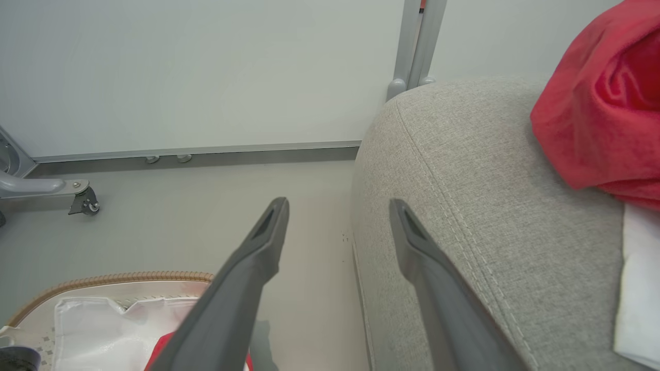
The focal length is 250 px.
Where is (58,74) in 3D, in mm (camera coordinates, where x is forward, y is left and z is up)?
(491, 559, 227)

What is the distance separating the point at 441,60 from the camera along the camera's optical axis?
1.756 feet

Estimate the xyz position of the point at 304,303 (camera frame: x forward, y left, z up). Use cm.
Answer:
(44.2, 4.2, -20.7)

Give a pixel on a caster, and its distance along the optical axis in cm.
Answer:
(85, 203), 55.7 cm

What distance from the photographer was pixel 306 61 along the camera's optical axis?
1.686ft

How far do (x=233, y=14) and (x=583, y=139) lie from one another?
52.6 centimetres

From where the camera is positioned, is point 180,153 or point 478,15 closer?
point 478,15

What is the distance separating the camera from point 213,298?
66 millimetres

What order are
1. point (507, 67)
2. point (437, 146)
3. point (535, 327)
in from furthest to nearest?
point (507, 67) > point (437, 146) > point (535, 327)

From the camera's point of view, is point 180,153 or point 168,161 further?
point 168,161

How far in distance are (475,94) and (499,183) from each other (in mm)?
126

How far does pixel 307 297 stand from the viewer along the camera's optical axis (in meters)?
0.450

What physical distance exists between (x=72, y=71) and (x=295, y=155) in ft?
1.680

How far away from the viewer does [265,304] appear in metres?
0.443

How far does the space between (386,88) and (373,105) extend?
0.154 ft

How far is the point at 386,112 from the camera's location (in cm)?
30.5

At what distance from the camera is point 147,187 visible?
651 mm

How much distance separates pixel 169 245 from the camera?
53.0 cm
